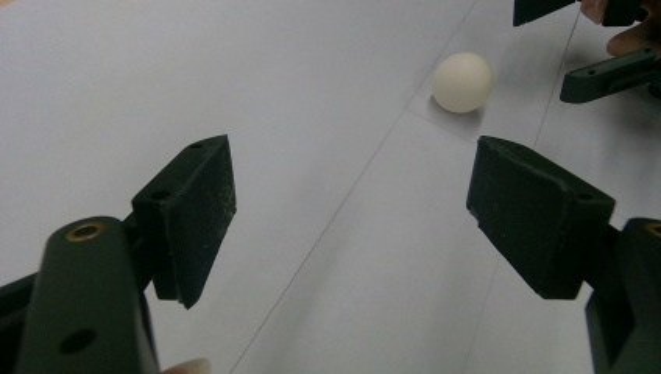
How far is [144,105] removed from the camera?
8.64 inches

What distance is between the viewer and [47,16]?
257 mm

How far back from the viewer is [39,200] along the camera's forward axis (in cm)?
17.8

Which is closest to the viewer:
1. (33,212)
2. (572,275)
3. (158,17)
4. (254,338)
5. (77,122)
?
(572,275)

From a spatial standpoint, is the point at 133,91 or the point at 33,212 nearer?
the point at 33,212

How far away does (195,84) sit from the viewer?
23.4 centimetres

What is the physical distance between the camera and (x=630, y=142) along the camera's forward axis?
0.251 m

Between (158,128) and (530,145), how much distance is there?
25.2cm

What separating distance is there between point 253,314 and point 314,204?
0.219ft

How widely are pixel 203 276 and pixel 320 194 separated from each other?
0.116 metres

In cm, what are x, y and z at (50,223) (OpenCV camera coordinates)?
(-14.3, 1.9, 17.2)

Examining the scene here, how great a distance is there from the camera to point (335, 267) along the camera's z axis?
0.176m

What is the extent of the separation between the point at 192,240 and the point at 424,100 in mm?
215

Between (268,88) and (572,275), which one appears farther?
(268,88)

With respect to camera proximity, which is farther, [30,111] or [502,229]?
[30,111]

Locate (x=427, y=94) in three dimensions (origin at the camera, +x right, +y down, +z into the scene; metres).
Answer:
(0.075, -0.070, 0.256)

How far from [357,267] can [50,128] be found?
20.1 cm

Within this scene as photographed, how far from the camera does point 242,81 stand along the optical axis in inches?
9.49

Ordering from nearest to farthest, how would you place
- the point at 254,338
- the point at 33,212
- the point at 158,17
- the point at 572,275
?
the point at 572,275
the point at 254,338
the point at 33,212
the point at 158,17

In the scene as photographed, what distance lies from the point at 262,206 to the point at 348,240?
0.169 ft

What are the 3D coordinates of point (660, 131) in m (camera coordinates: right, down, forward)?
(0.257, -0.043, 0.260)

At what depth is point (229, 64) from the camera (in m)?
0.249

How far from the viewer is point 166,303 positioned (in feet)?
0.518
